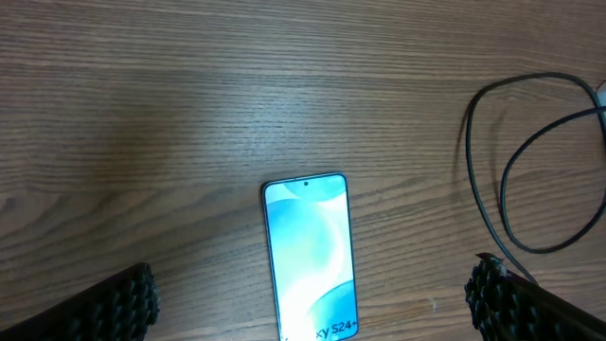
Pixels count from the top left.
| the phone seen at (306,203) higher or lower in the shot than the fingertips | higher |
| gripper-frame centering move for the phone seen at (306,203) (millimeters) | 3 to the right, 68 down |
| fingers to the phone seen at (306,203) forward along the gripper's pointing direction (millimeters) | 154 |
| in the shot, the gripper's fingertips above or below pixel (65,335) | above |
